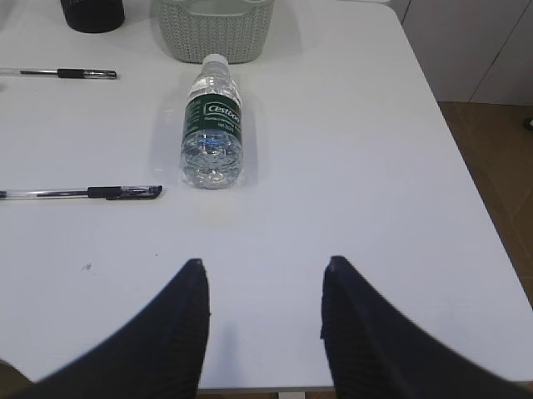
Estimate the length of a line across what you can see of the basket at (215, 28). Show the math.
Physical span ≈ 13.5 cm
Edge pixels: (160, 32), (267, 32)
Span in the image = 267 - 160 = 107 px
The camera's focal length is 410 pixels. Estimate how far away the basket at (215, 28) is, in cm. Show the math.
Depth = focal length · physical span / span in the image = 410 · 13.5 / 107 = 51.7 cm
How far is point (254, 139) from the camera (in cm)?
46.7
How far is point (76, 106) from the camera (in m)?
0.472
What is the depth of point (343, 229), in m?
0.400
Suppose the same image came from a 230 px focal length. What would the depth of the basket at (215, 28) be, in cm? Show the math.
Depth = focal length · physical span / span in the image = 230 · 13.5 / 107 = 29.0 cm
